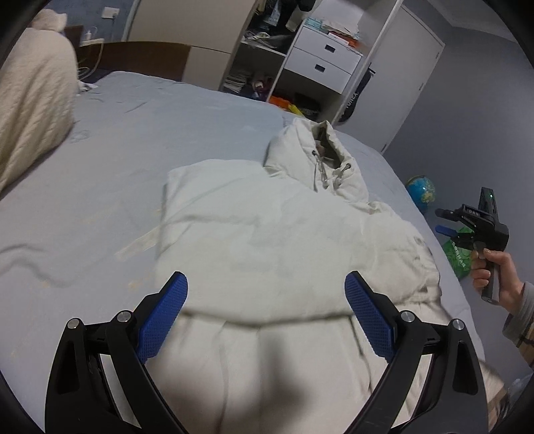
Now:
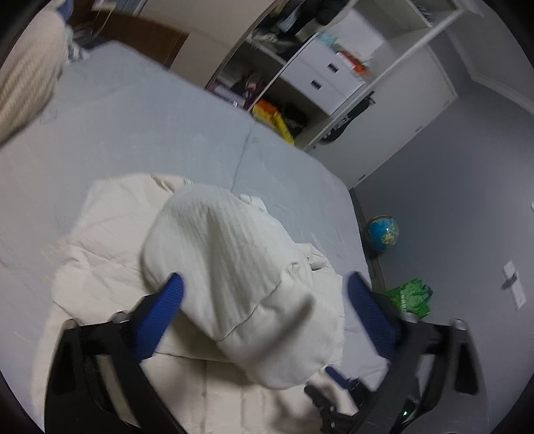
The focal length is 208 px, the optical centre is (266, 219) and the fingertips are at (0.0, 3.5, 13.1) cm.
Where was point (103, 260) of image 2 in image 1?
[218, 226]
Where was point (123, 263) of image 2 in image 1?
[240, 225]
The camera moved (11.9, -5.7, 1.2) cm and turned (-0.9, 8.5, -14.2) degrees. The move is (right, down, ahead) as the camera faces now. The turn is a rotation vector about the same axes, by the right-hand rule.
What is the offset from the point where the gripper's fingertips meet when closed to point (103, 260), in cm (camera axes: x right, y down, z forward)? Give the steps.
In image 1: (218, 226)
Lens distortion: too large to triangulate
Depth by eye ≈ 19.3 cm
Right of the camera ≈ -20.0 cm
Down from the camera ≈ 5.1 cm
Offset = (right, down, depth) - fingertips = (-20.0, 5.1, 19.3) - (0.0, 3.5, 13.1) = (-20.0, 1.6, 6.2) cm
Between the fingers? no
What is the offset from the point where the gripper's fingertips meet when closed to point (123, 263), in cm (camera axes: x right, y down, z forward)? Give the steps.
In image 1: (240, 225)
Lens distortion: too large to triangulate
Depth by eye ≈ 21.3 cm
Right of the camera ≈ -18.0 cm
Down from the camera ≈ 5.6 cm
Offset = (right, down, depth) - fingertips = (-18.0, 5.6, 21.3) - (0.0, 3.5, 13.1) = (-18.0, 2.1, 8.2) cm
Between the fingers? no
